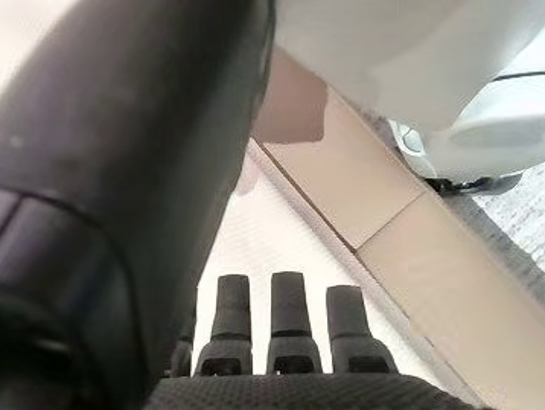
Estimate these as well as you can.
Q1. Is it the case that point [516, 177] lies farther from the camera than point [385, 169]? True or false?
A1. True.

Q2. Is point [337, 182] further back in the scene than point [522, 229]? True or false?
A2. False.

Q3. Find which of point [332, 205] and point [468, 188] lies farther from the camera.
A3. point [468, 188]

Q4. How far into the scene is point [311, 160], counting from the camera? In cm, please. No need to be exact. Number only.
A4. 39

